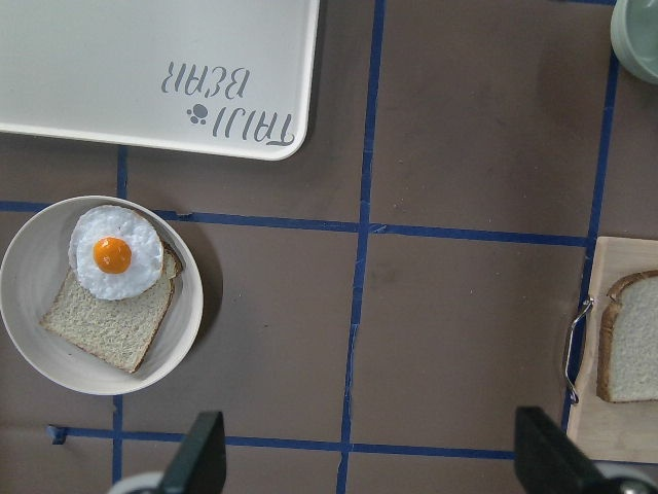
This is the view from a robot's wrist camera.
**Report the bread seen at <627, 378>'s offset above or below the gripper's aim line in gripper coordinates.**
Down by 110 mm

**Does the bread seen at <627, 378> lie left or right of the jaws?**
Right

